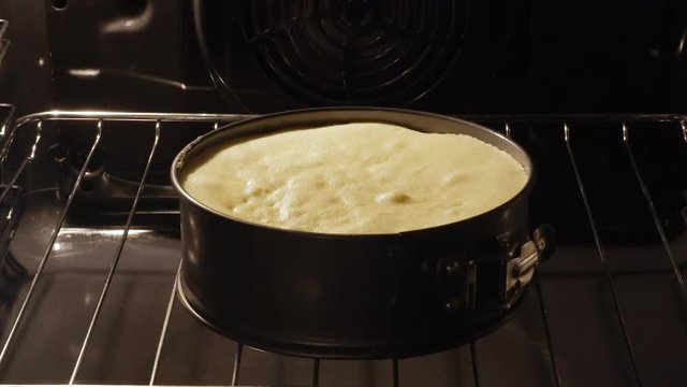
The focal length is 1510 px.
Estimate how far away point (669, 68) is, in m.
1.051
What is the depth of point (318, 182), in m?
0.916
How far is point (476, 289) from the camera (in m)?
0.843
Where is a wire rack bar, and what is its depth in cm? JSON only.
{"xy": [116, 257], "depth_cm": 95.3}
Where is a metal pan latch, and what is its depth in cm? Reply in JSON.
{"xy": [529, 259], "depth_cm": 85.1}
